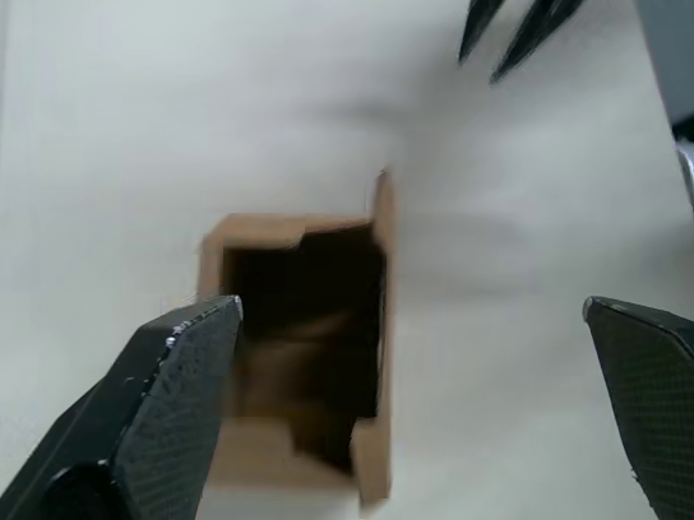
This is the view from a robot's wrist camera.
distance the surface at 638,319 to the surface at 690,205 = 24.1 centimetres.
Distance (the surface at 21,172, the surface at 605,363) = 26.7 centimetres.
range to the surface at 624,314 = 8.4 centimetres.
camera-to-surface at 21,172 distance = 24.9 centimetres.
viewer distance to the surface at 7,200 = 24.6 centimetres.
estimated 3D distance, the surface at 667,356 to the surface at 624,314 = 1.4 centimetres.
